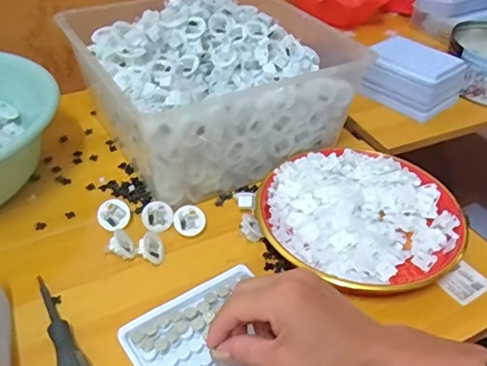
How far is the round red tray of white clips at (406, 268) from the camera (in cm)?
56.0
